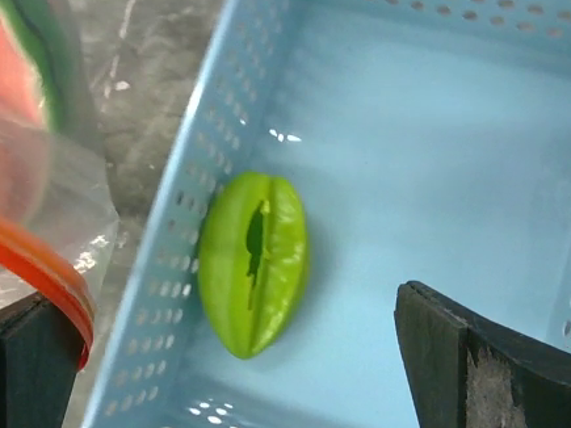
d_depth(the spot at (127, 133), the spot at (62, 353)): 8 in
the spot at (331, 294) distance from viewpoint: 12 in
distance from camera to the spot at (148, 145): 13 in
